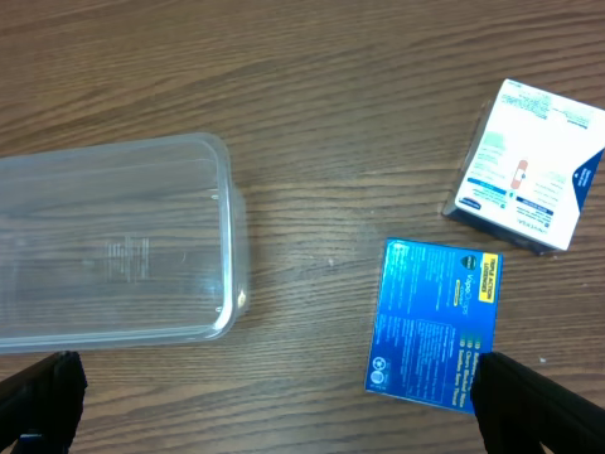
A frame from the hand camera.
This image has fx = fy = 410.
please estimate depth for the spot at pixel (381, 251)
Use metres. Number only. 0.338
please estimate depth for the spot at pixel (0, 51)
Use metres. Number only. 0.414
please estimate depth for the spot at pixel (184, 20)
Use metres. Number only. 0.397
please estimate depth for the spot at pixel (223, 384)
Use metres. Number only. 0.330
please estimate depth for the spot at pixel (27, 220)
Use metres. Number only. 0.374
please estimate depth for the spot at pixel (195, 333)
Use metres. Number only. 0.261
